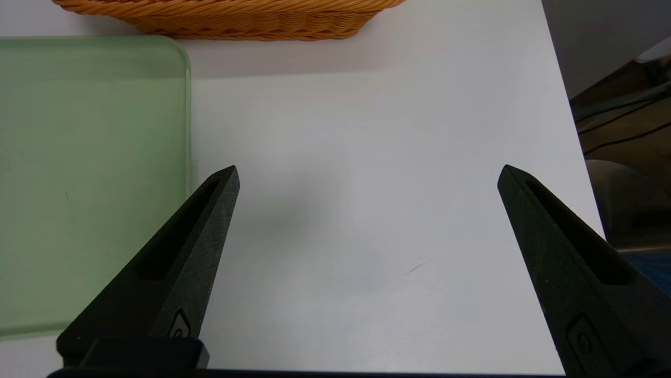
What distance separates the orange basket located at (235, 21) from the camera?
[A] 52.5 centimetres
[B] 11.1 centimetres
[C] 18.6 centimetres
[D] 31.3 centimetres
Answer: D
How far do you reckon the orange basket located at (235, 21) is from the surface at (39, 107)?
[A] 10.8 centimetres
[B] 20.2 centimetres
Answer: B
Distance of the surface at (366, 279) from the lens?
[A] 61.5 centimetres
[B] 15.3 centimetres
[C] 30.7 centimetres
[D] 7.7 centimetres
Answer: C
